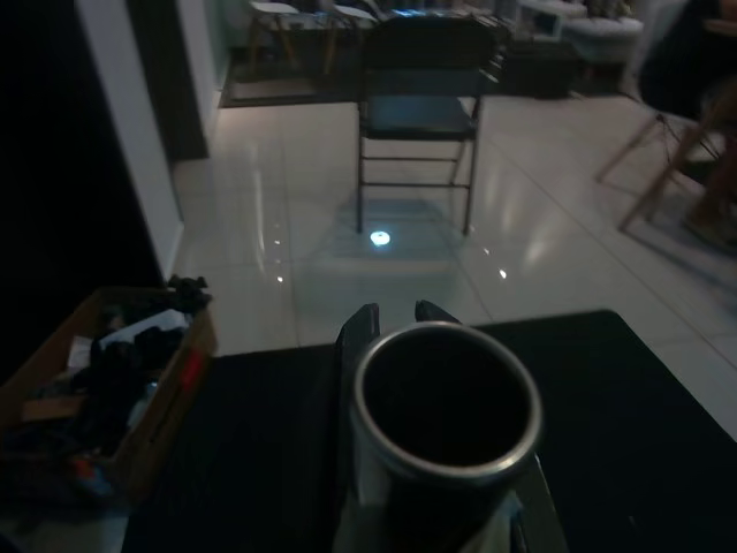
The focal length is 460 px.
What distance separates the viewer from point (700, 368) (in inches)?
41.52

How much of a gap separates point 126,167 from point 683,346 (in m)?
1.328

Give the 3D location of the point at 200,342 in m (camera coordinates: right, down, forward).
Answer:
(-0.353, 0.133, 0.992)

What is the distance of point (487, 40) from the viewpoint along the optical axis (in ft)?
3.996

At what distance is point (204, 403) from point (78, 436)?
0.233 metres

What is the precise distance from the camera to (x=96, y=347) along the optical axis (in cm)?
89.1

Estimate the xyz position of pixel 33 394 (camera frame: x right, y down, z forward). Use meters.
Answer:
(-0.617, 0.211, 0.864)

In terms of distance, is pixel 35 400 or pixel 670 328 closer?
pixel 35 400

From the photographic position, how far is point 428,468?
73 millimetres

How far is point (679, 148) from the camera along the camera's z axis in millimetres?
1322

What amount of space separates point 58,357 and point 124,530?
0.366 m

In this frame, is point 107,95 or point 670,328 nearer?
point 107,95

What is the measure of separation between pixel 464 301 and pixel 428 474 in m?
1.186

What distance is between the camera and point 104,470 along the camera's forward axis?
73.5cm

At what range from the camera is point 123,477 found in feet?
2.482

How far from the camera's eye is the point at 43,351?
0.897 metres

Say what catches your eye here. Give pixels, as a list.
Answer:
- metal cup [446,403]

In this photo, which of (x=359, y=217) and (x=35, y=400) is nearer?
(x=35, y=400)
